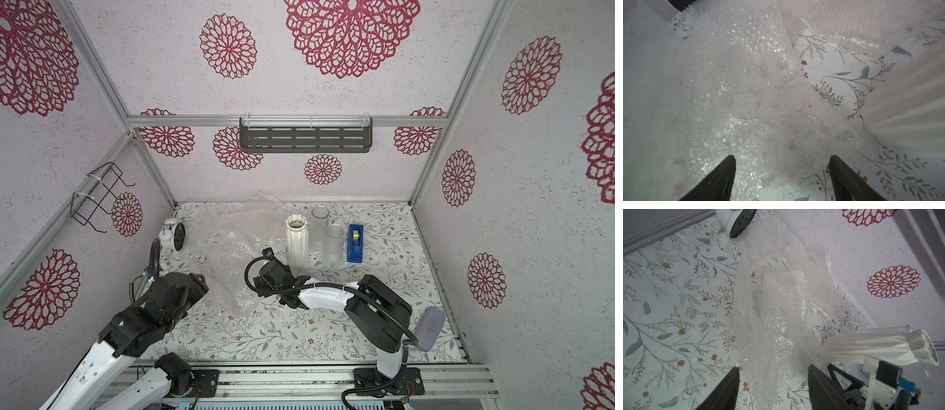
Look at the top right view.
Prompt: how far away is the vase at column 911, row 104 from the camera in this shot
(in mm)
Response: 101

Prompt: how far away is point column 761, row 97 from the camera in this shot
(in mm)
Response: 205

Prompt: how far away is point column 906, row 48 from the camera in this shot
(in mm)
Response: 201

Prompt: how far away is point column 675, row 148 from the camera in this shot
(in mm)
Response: 194

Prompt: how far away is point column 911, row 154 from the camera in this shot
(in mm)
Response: 146

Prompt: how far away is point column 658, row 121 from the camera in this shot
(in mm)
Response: 218

